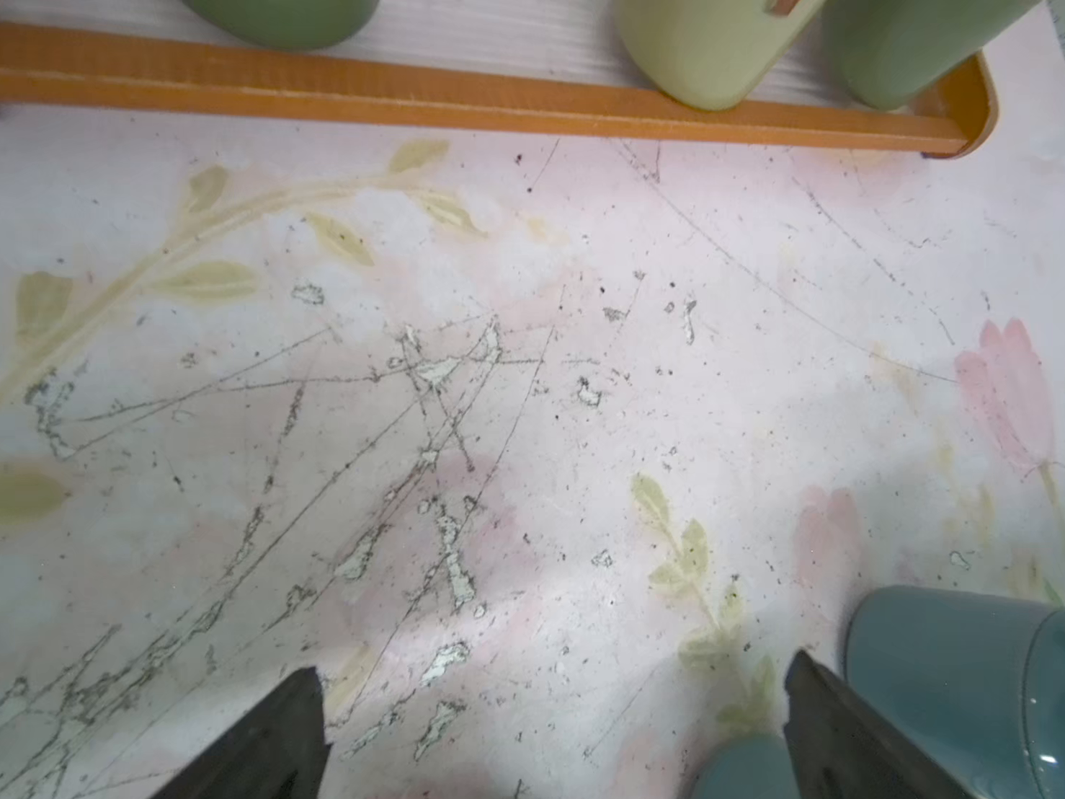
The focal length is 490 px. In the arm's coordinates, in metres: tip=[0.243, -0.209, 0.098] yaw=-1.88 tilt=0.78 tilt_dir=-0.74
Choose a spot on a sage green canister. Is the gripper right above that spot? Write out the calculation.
Sage green canister: pixel (893, 43)
Spot straight below the gripper: (465, 624)
Gap right in the image ≈ 0.196 m
Gap up in the image ≈ 0.259 m
Image right, in the arm's axes = (cos(yaw), sin(yaw)) = (cos(-1.88), sin(-1.88)) = (-0.304, -0.953)
Image up, in the arm's axes = (-sin(yaw), cos(yaw)) = (0.953, -0.304)
Move = gap right · image right + gap up · image up = 0.196 · (-0.304, -0.953) + 0.259 · (0.953, -0.304) = (0.187, -0.266) m
New position = tip + move = (0.243, -0.209) + (0.187, -0.266) = (0.430, -0.475) m
Distance to move = √(0.187² + (-0.266)²) = 0.325 m
Lined up (within 0.02 m)? 0.325 ≥ 0.02, so no
